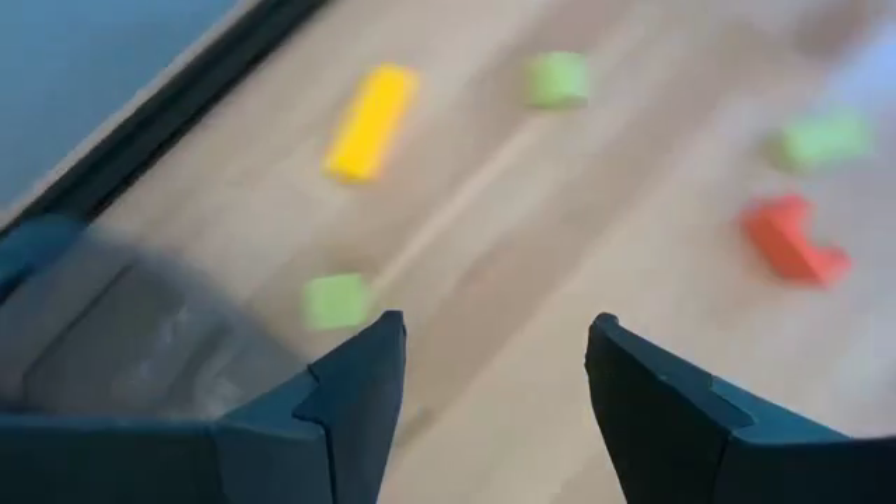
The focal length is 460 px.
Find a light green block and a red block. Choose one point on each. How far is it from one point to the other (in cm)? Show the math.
Light green block: at (826, 139), depth ≈ 34.3 cm
Red block: at (807, 263), depth ≈ 30.6 cm
Gap in the image plane ≈ 10.4 cm
Depth gap = 34.3 - 30.6 = 3.7 cm
Total distance = √(gap in the image plane² + depth gap²) = √(10.4² + 3.7²) = 11.0 cm
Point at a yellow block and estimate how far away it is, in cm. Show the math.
Position in the image: (381, 102)
Edges: (346, 178), (397, 66)
Span in pixels = √((397 - 346)² + (178 - 66)²) = 123 px
Actual span ≈ 8.0 cm
Distance = focal length · actual span / span in pixels = 460 · 8.0 / 123 = 29.9 cm
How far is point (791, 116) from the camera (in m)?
0.34
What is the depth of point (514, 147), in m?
0.31
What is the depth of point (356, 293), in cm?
26.5
